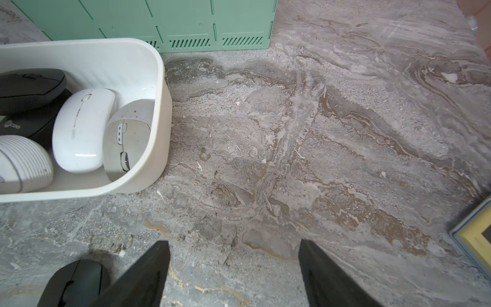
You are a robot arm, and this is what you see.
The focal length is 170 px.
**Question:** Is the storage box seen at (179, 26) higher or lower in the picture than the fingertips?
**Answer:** In the picture, the storage box seen at (179, 26) appears higher than the fingertips.

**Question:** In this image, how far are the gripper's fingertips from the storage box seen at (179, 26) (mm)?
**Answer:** My estimate: 272 mm.

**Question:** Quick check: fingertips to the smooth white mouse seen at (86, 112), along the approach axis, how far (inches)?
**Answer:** Roughly 5.6 in.

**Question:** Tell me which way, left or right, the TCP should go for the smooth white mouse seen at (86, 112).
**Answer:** Left!

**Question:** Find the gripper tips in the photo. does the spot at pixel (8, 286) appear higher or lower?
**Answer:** In the photo, the spot at pixel (8, 286) appears lower than the gripper tips.

